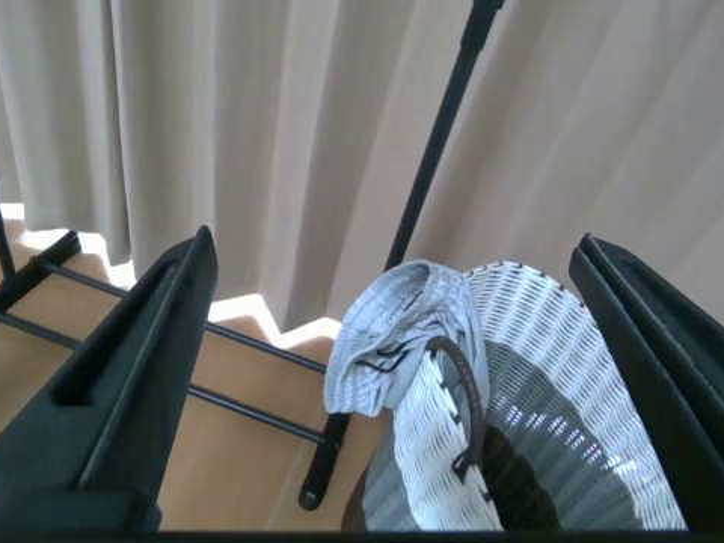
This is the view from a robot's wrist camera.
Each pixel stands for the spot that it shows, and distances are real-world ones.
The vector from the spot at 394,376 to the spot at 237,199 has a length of 53 cm.
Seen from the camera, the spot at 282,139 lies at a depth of 85 cm.
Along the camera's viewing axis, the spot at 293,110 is 82 cm out.
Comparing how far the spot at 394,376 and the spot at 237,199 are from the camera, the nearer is the spot at 394,376.
